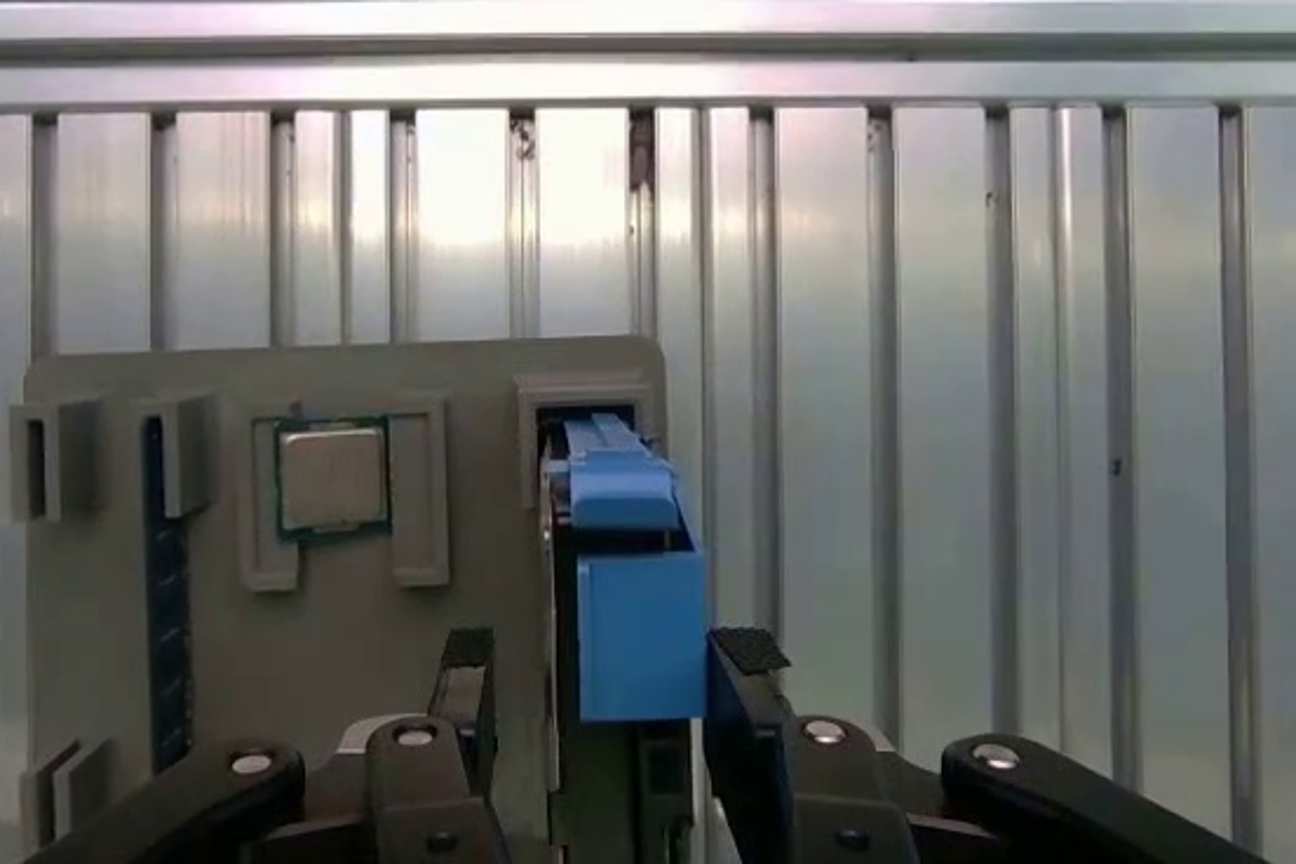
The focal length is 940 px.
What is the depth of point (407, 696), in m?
0.297
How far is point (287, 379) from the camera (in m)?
0.299
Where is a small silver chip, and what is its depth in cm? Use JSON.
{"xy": [332, 477], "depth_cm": 28.9}
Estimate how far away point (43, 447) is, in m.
0.282
